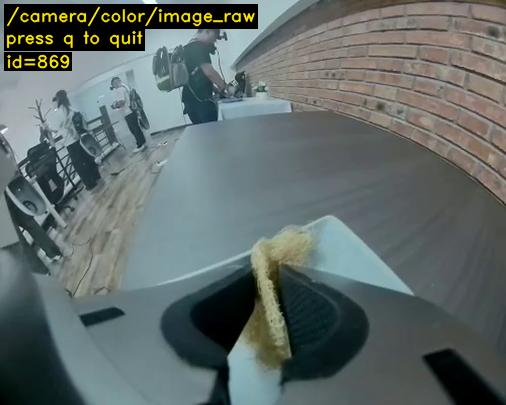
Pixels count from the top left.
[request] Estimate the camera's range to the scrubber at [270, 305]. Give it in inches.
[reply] 4
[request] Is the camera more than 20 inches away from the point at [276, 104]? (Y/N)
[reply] Y
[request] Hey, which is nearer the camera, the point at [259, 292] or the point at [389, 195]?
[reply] point at [259, 292]
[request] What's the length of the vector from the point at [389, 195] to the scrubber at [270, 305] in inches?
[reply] 10
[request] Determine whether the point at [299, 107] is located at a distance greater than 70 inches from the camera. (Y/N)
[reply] N
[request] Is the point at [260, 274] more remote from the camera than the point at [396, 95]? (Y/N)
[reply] N
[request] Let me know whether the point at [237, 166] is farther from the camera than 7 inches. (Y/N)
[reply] Y
